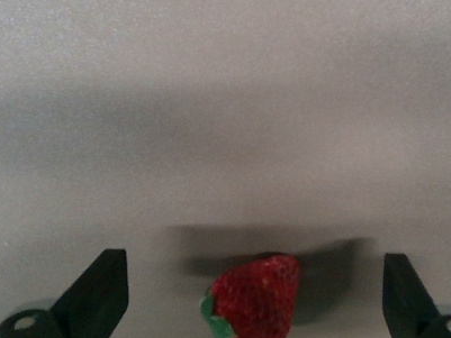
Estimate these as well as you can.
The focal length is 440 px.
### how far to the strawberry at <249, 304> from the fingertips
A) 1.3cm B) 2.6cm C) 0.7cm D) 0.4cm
B

